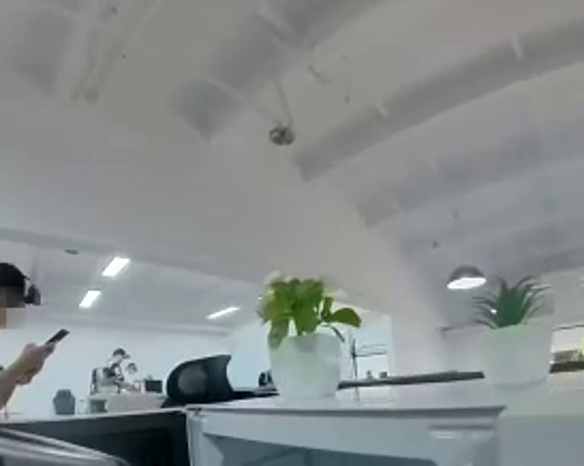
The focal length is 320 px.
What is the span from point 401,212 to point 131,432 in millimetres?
4667

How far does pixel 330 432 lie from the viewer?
19.5 centimetres

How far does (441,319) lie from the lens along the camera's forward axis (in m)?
5.383

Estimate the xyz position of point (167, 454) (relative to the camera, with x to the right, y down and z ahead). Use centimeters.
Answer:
(-14.8, 23.3, 29.5)

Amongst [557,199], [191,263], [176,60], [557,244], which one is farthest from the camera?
[557,244]

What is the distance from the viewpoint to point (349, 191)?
4.531 m

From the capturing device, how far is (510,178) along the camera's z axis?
3.652 metres

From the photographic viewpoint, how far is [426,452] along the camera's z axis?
0.467 ft

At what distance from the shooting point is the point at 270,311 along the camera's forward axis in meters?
0.351

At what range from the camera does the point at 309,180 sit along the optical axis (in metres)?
4.334

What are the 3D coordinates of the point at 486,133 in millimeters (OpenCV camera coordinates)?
(2069, -1218, 3339)

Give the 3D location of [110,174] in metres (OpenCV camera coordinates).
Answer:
(-1.560, -0.573, 2.804)

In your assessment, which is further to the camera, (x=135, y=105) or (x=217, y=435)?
(x=135, y=105)

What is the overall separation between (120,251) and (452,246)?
4.558 meters

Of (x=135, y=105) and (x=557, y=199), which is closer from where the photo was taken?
(x=135, y=105)

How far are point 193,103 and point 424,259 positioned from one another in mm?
4093

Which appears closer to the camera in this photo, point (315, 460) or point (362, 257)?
point (315, 460)

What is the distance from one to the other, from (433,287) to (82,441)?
5825 millimetres

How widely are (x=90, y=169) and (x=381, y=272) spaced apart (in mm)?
4063

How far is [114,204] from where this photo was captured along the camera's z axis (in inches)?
109.16

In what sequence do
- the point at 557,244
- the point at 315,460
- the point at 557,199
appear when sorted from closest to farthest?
1. the point at 315,460
2. the point at 557,199
3. the point at 557,244

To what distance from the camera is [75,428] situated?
0.260m

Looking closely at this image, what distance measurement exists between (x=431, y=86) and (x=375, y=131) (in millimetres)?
765
